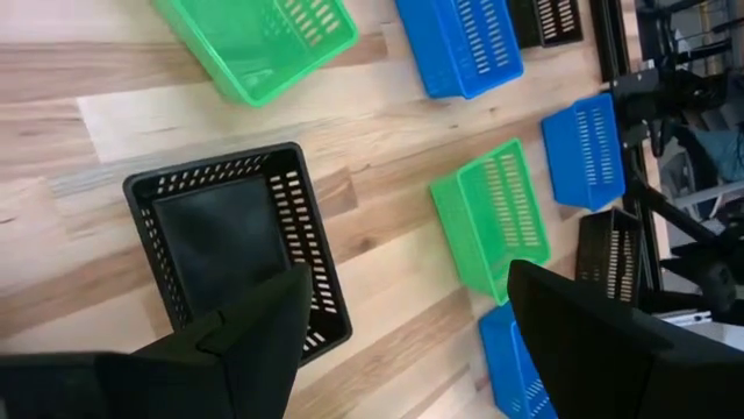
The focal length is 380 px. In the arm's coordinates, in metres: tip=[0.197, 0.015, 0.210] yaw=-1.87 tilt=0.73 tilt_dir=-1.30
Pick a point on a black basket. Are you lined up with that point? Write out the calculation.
Black basket: pixel (226, 213)
Where the gripper would land if lowered vertically: (215, 243)
Error right in the picture ≈ 0.009 m
Error up in the picture ≈ 0.023 m
Picture right, in the arm's axes = (cos(yaw), sin(yaw)) = (cos(-1.87), sin(-1.87)) = (-0.295, -0.956)
Picture up, in the arm's axes = (-sin(yaw), cos(yaw)) = (0.956, -0.295)
Move = error right · picture right + error up · picture up = 0.009 · (-0.295, -0.956) + 0.023 · (0.956, -0.295) = (0.019, -0.015) m
Goal = tip + move = (0.197, 0.015) + (0.019, -0.015) = (0.216, 0.000) m
Length of the move = √(0.019² + (-0.015)²) = 0.024 m
Lined up (within 0.02 m)? 0.024 ≥ 0.02, so no
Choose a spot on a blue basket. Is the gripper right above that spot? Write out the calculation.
Blue basket: pixel (458, 29)
Where the gripper would land if lowered vertically: (215, 243)
Error right in the picture ≈ 0.271 m
Error up in the picture ≈ 0.243 m
Picture right, in the arm's axes = (cos(yaw), sin(yaw)) = (cos(-1.87), sin(-1.87)) = (-0.295, -0.956)
Picture up, in the arm's axes = (-sin(yaw), cos(yaw)) = (0.956, -0.295)
Move = error right · picture right + error up · picture up = 0.271 · (-0.295, -0.956) + 0.243 · (0.956, -0.295) = (0.152, -0.331) m
Goal = tip + move = (0.197, 0.015) + (0.152, -0.331) = (0.349, -0.316) m
Length of the move = √(0.152² + (-0.331)²) = 0.364 m
Lined up (within 0.02 m)? 0.364 ≥ 0.02, so no
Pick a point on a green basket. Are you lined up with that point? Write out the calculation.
Green basket: pixel (484, 196)
Where the gripper would land if lowered vertically: (215, 243)
Error right in the picture ≈ 0.317 m
Error up in the picture ≈ 0.047 m
Picture right, in the arm's axes = (cos(yaw), sin(yaw)) = (cos(-1.87), sin(-1.87)) = (-0.295, -0.956)
Picture up, in the arm's axes = (-sin(yaw), cos(yaw)) = (0.956, -0.295)
Move = error right · picture right + error up · picture up = 0.317 · (-0.295, -0.956) + 0.047 · (0.956, -0.295) = (-0.049, -0.317) m
Goal = tip + move = (0.197, 0.015) + (-0.049, -0.317) = (0.148, -0.302) m
Length of the move = √((-0.049)² + (-0.317)²) = 0.321 m
Lined up (within 0.02 m)? 0.321 ≥ 0.02, so no
